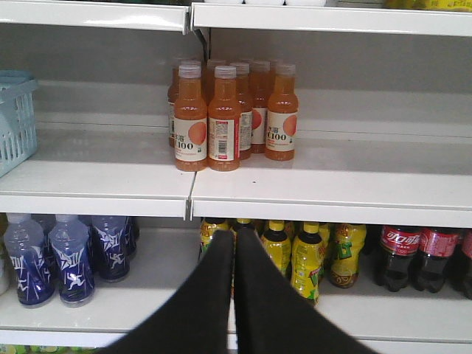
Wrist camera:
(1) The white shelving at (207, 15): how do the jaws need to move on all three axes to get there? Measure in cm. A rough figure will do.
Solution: left: 3, up: 8, forward: 43
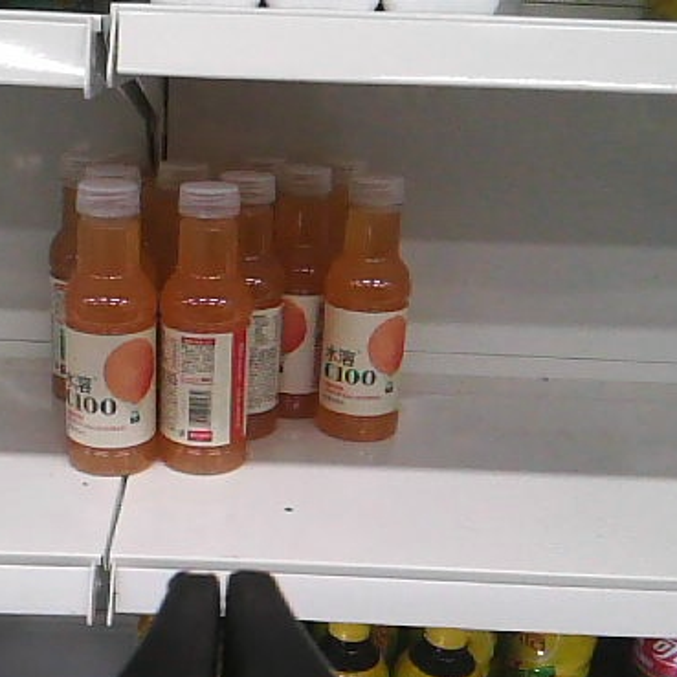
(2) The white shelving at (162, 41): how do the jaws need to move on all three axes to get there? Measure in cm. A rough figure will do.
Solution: left: 2, up: 8, forward: 35
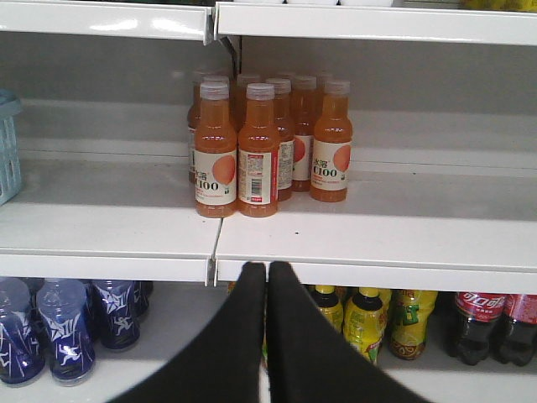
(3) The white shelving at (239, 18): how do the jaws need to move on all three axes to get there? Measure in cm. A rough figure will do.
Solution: left: 2, up: 8, forward: 35
